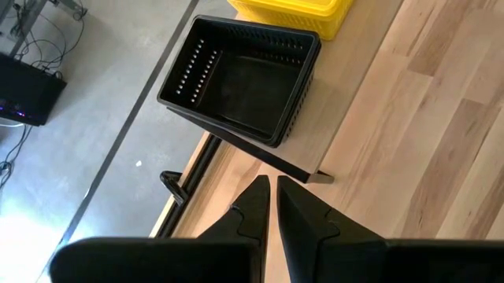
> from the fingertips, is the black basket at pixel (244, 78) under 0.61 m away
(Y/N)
Y.
